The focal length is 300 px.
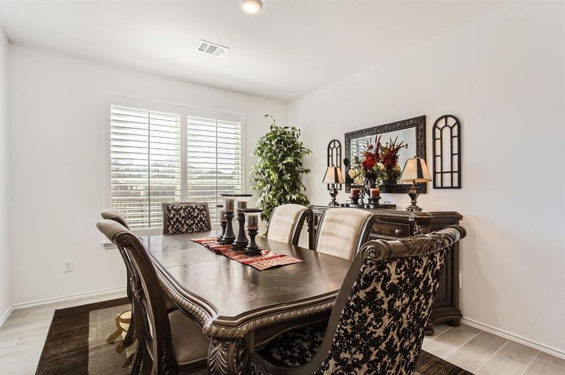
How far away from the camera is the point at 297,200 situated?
4.32 metres

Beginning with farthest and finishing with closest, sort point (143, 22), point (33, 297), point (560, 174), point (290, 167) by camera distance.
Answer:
point (290, 167) > point (33, 297) > point (143, 22) > point (560, 174)

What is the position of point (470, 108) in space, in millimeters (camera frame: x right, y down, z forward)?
(1698, -715, 2697)

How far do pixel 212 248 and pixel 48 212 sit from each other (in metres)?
2.31

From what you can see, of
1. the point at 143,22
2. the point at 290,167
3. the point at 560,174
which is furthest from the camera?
the point at 290,167

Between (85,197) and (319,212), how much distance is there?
107 inches

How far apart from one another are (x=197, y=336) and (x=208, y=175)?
3.03 metres

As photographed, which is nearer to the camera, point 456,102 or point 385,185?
point 456,102

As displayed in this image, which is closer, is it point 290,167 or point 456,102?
point 456,102

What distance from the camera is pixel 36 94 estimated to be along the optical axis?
317 cm

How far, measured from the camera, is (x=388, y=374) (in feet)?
3.21

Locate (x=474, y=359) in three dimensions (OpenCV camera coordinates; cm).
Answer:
(137, 123, 213)

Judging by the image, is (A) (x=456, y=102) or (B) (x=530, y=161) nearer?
(B) (x=530, y=161)

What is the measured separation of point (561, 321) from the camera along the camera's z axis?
2176mm

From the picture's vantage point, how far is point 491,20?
255cm

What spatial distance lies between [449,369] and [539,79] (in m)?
2.24

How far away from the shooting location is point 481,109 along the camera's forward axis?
2.62 meters

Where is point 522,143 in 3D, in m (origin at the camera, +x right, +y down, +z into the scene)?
(1.91, -0.35, 2.37)

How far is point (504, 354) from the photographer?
7.22ft

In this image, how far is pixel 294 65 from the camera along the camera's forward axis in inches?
141

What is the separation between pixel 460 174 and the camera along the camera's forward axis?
9.04 ft

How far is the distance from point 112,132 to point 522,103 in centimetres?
414

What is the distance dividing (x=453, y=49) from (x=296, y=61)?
62.8 inches
